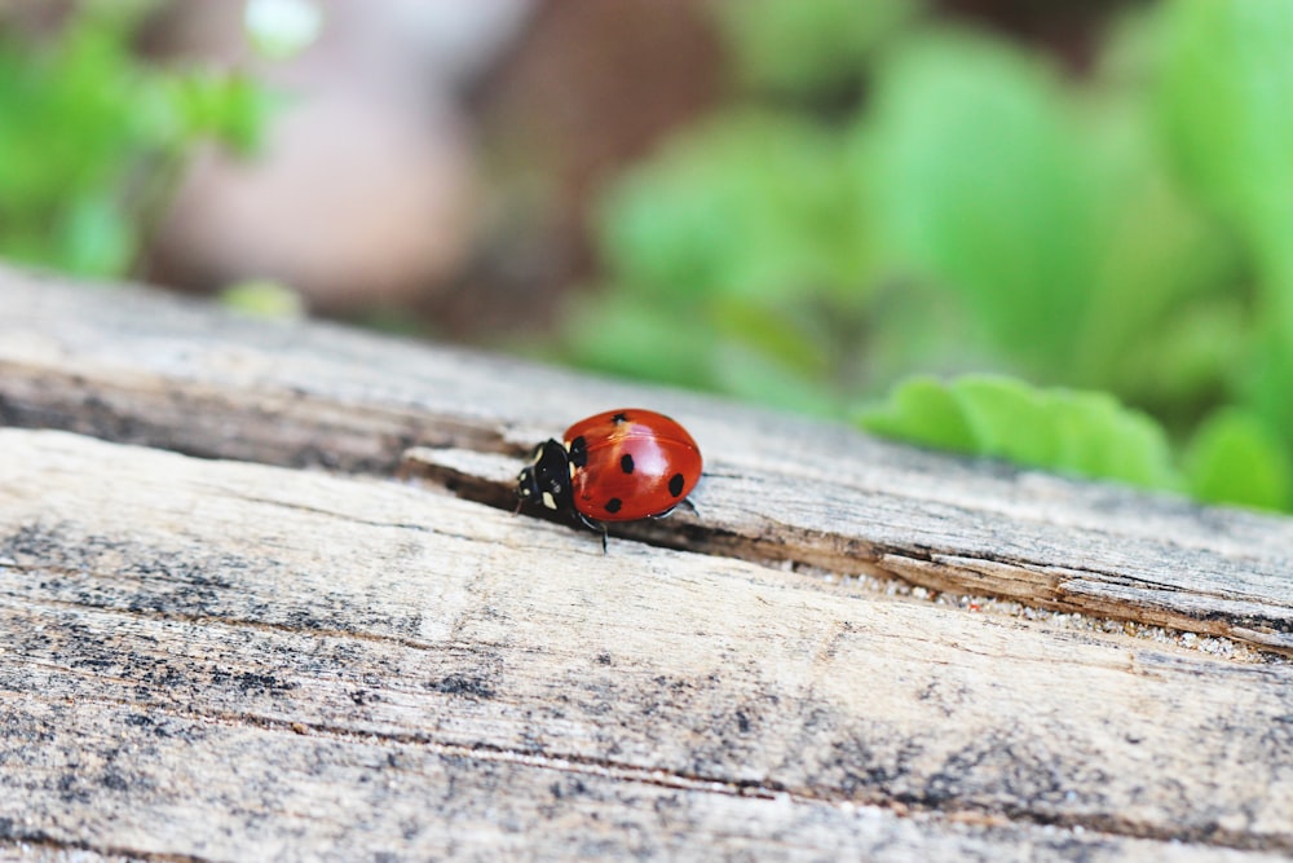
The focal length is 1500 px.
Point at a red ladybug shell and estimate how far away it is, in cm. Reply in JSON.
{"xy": [630, 465], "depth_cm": 6.7}
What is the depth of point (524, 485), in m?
0.068
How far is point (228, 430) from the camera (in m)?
0.073
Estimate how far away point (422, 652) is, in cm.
6.2
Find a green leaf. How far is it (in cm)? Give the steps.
Position in the image: (1029, 427)
Opposite edges: (866, 412), (1169, 453)
Apparent size = √((1169 - 866)² + (453 - 412)²) = 306 px
Actual size ≈ 1.5 cm
Distance = focal length · actual size / apparent size = 1500 · 1.5 / 306 = 7.4 cm
